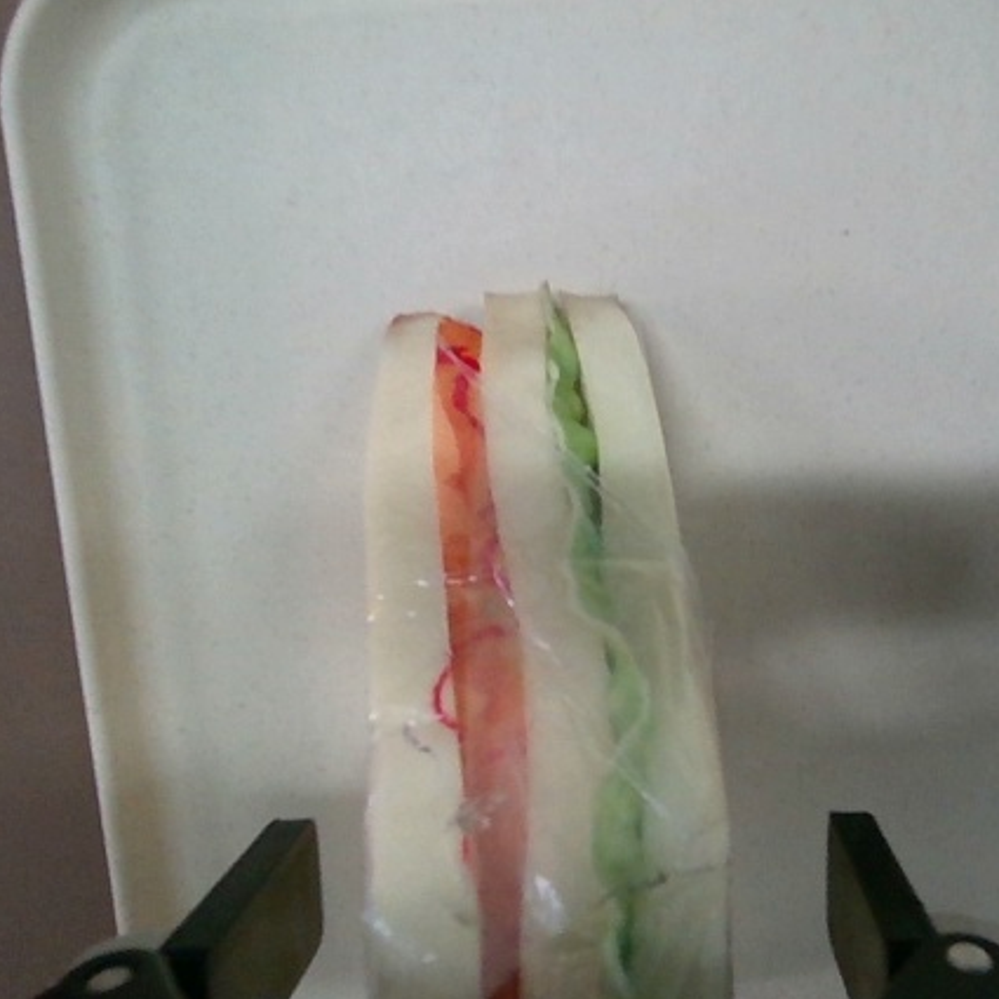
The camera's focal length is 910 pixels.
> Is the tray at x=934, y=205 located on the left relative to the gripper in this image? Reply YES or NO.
NO
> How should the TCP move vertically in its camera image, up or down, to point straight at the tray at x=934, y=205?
up
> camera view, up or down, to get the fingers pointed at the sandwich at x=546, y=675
up
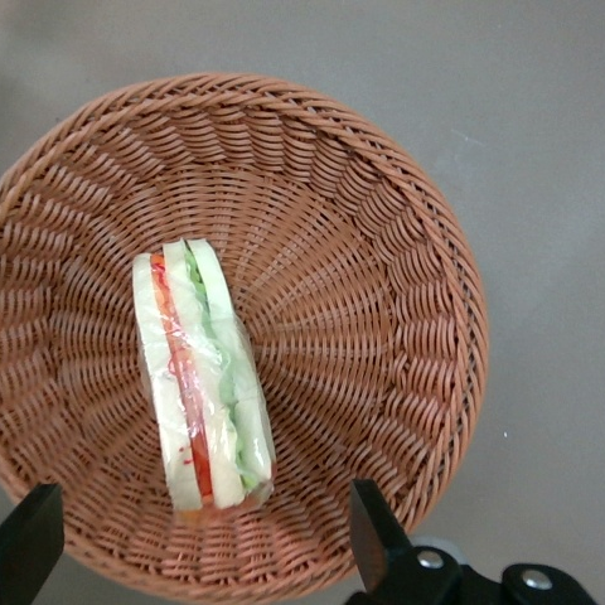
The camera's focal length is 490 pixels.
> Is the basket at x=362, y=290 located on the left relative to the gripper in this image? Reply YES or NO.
NO
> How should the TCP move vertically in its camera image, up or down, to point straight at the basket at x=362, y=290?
up
